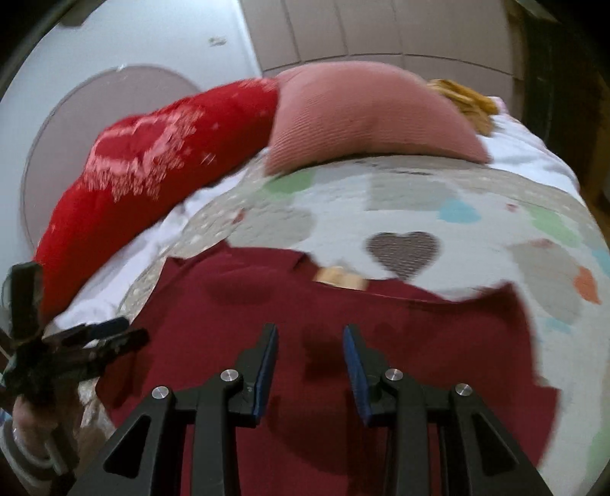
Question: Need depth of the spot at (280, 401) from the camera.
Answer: Depth: 6 in.

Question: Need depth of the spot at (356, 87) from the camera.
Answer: Depth: 11 in.

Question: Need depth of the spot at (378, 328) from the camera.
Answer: Depth: 6 in.

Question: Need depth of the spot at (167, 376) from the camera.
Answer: Depth: 7 in.

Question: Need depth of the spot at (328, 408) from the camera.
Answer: Depth: 5 in.

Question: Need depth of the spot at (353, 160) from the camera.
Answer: Depth: 14 in.

